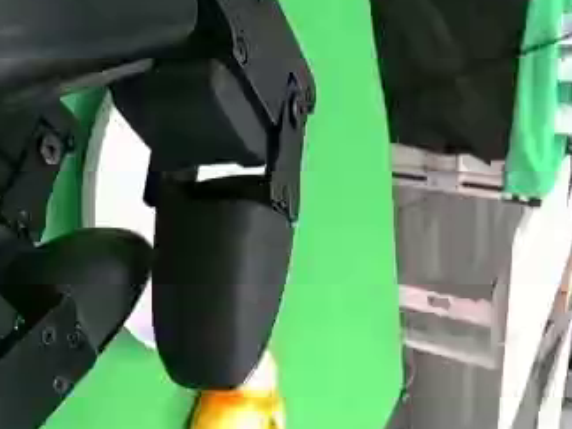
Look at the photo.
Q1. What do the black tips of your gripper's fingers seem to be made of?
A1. Plastic or rubber

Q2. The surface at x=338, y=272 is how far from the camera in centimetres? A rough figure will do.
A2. ~66 cm

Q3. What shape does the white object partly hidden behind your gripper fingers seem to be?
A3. Round

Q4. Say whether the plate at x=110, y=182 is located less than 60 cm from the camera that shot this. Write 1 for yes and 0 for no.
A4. 1

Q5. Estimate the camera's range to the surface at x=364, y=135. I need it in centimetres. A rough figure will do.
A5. ~67 cm

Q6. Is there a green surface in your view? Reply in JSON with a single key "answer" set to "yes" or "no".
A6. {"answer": "yes"}

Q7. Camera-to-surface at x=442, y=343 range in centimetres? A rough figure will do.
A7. ~261 cm

